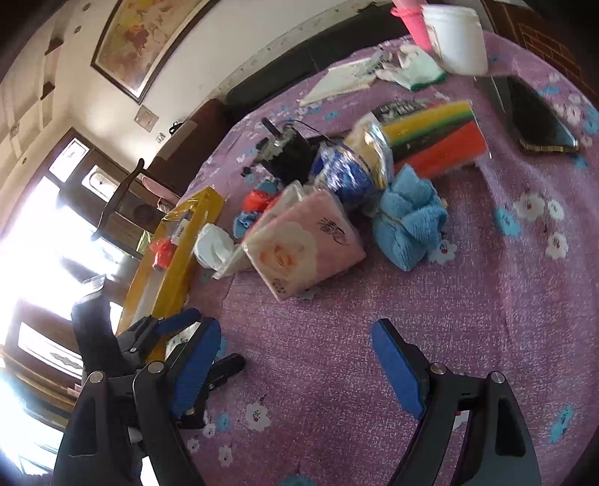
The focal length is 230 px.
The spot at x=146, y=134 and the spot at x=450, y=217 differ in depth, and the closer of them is the spot at x=450, y=217.
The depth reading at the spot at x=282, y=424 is 0.131 m.
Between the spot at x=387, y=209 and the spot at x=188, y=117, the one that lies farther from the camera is the spot at x=188, y=117.
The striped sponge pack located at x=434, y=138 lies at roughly 0.124 m from the camera.
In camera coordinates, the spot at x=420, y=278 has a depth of 0.129 m.
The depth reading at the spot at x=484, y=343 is 0.086 m.
